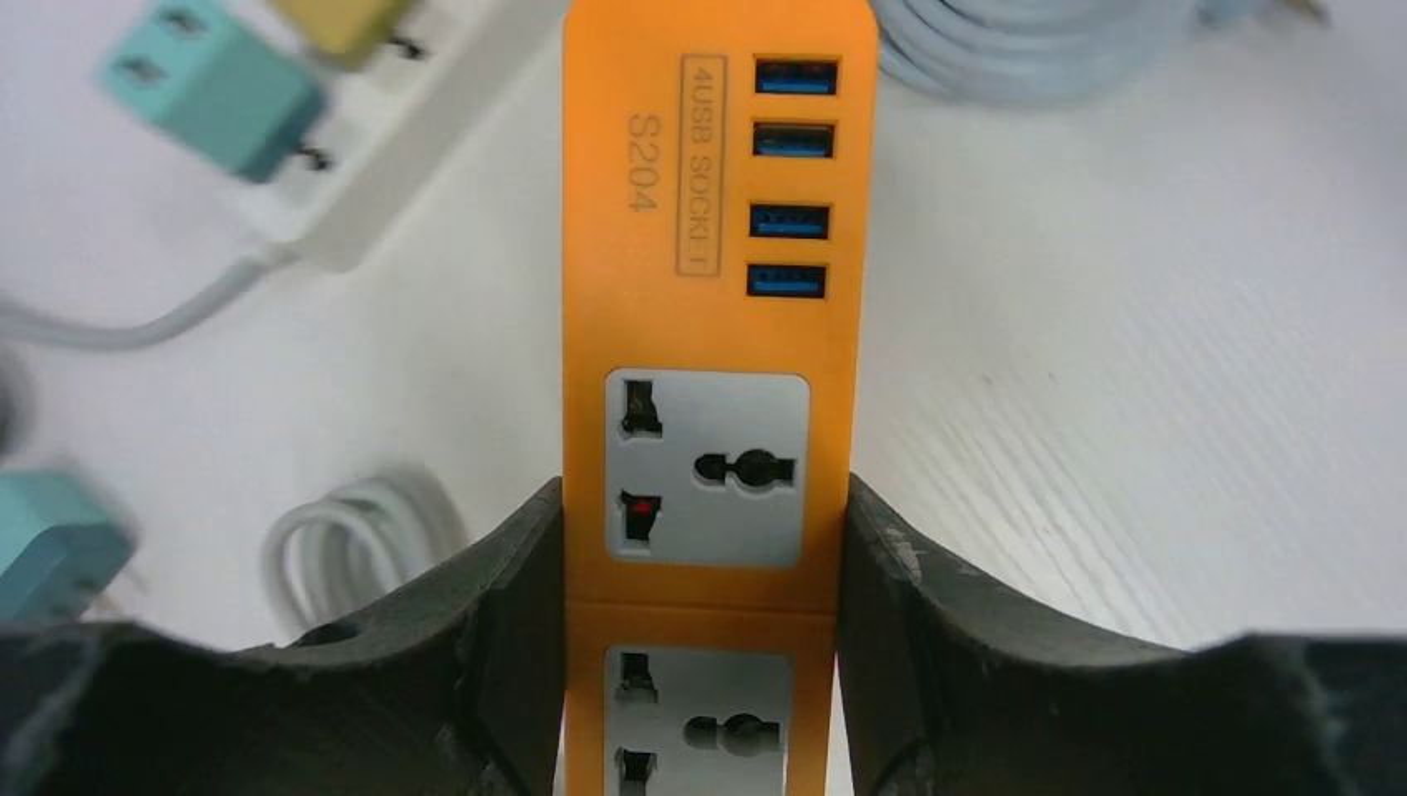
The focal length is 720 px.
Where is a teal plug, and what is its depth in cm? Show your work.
Pixel: (231, 98)
Edges: (191, 146), (268, 44)
Size in pixels = sqrt((268 - 191)^2 + (146 - 44)^2) = 128 px
Actual size ≈ 3.8 cm
Depth = focal length * actual size / size in pixels = 720 * 3.8 / 128 = 21.4 cm
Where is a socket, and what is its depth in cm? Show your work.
Pixel: (705, 430)
Edges: (606, 464), (805, 472)
Size in pixels = sqrt((805 - 606)^2 + (472 - 464)^2) = 199 px
Actual size ≈ 3.3 cm
Depth = focal length * actual size / size in pixels = 720 * 3.3 / 199 = 11.9 cm
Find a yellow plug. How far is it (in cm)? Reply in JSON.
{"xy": [349, 40], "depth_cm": 23.1}
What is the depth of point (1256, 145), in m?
0.240
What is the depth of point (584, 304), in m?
0.115
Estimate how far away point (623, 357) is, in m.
0.116
